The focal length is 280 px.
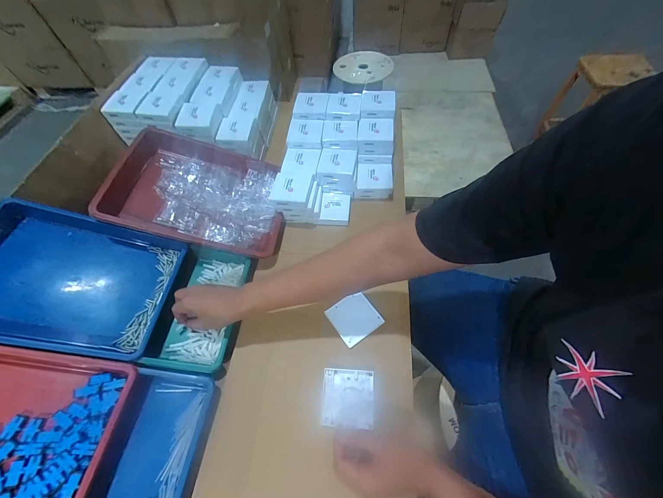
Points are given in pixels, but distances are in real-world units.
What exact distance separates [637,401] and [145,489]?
61.2 cm

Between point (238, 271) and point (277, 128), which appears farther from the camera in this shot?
point (277, 128)

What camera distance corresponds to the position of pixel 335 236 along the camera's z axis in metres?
0.67

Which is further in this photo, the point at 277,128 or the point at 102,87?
the point at 102,87

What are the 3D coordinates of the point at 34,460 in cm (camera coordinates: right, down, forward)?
(-41.6, 29.7, 39.2)

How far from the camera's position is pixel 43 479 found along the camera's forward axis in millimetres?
384

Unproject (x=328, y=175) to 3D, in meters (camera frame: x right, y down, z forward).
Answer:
(-0.008, -0.173, 0.662)

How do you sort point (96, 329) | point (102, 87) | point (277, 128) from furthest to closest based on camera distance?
point (102, 87), point (277, 128), point (96, 329)

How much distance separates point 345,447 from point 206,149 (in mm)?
687

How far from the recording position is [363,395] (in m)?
0.47

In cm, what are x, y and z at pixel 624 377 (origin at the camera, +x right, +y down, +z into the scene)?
(25.1, 11.0, 23.9)

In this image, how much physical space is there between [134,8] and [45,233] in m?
1.21

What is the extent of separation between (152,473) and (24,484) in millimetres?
152

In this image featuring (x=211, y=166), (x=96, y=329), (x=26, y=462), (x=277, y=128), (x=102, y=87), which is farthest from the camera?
(x=102, y=87)

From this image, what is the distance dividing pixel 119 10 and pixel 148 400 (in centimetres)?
170.4

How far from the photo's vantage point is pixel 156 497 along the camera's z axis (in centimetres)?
41.6

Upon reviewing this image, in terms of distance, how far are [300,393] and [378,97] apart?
712 millimetres

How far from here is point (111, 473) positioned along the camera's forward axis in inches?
16.24

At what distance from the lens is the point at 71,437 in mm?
412

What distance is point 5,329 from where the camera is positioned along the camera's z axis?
43.3 cm

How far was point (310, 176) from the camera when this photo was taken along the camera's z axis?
656 millimetres

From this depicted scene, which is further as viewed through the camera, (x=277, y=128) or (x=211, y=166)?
(x=277, y=128)

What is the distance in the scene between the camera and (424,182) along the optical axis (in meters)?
1.56
